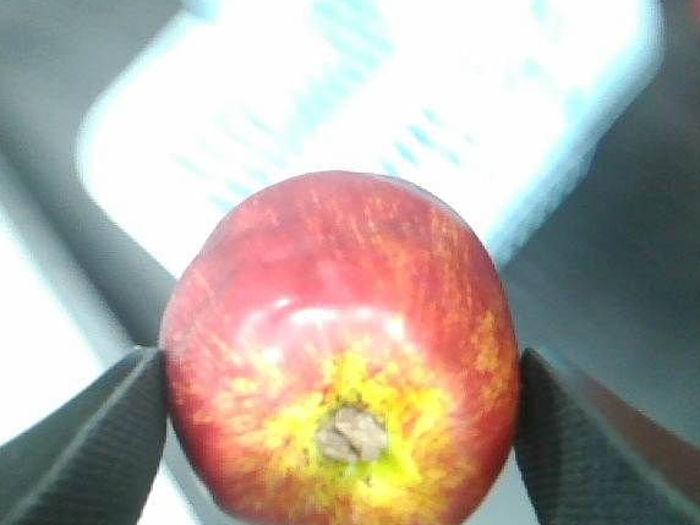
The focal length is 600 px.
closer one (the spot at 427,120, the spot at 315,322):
the spot at 315,322
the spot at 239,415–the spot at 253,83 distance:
30.2 centimeters
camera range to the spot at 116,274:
48.1 centimeters
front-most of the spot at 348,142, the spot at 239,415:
the spot at 239,415
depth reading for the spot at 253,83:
37.1 centimeters
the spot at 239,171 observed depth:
39.2 centimeters
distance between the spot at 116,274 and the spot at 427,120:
28.1 centimeters
